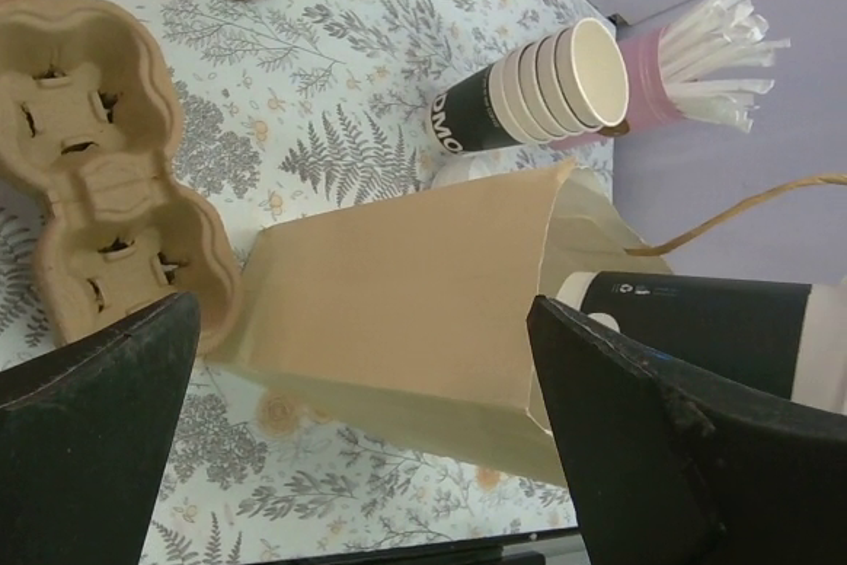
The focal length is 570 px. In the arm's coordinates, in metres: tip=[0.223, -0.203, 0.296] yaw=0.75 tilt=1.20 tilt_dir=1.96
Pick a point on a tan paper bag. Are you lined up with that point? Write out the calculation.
Tan paper bag: at (386, 313)
Where the gripper would land if lowered vertically: (69, 329)
Offset right in the image ≈ 0.092 m
Offset up in the image ≈ 0.007 m
Image right, in the arm's axes = (cos(yaw), sin(yaw)) = (cos(0.75), sin(0.75)) = (0.732, 0.682)
Image up, in the arm's axes = (-sin(yaw), cos(yaw)) = (-0.682, 0.732)
Move = offset right × image right + offset up × image up = 0.092 × (0.732, 0.682) + 0.007 × (-0.682, 0.732) = (0.063, 0.068) m
Target = tip + move = (0.223, -0.203) + (0.063, 0.068) = (0.286, -0.135) m
Length of the move = √(0.063² + 0.068²) = 0.093 m
Lined up (within 0.02 m)? 0.093 ≥ 0.02, so no
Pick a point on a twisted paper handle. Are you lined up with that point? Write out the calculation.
Twisted paper handle: at (667, 248)
Where the gripper would land if lowered vertically: (69, 329)
Offset right in the image ≈ 0.190 m
Offset up in the image ≈ 0.039 m
Image right, in the arm's axes = (cos(yaw), sin(yaw)) = (cos(0.75), sin(0.75)) = (0.732, 0.682)
Image up, in the arm's axes = (-sin(yaw), cos(yaw)) = (-0.682, 0.732)
Move = offset right × image right + offset up × image up = 0.190 × (0.732, 0.682) + 0.039 × (-0.682, 0.732) = (0.112, 0.158) m
Target = tip + move = (0.223, -0.203) + (0.112, 0.158) = (0.335, -0.045) m
Length of the move = √(0.112² + 0.158²) = 0.194 m
Lined up (within 0.02 m)? 0.194 ≥ 0.02, so no
